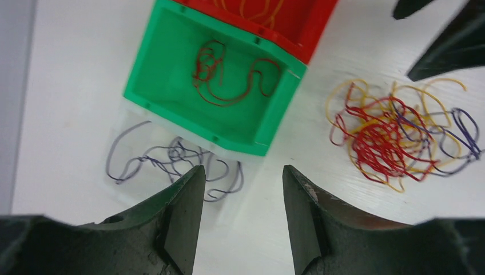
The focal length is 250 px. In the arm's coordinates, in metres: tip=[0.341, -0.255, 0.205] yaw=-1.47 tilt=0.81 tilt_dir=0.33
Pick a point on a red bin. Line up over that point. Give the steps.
Red bin: at (288, 21)
Spot straight below the gripper: (274, 140)
Error right in the picture ≈ 0.014 m
Error up in the picture ≈ 0.148 m
Picture right, in the arm's axes = (cos(yaw), sin(yaw)) = (cos(-1.47), sin(-1.47)) = (0.101, -0.995)
Picture up, in the arm's axes = (-sin(yaw), cos(yaw)) = (0.995, 0.101)
Move = error right * picture right + error up * picture up = 0.014 * (0.101, -0.995) + 0.148 * (0.995, 0.101) = (0.149, 0.001) m
Target = tip + move = (0.341, -0.255) + (0.149, 0.001) = (0.490, -0.254) m
Distance to move = sqrt(0.149^2 + 0.001^2) = 0.149 m
Already lined up (within 0.02 m)? 0.149 >= 0.02, so no
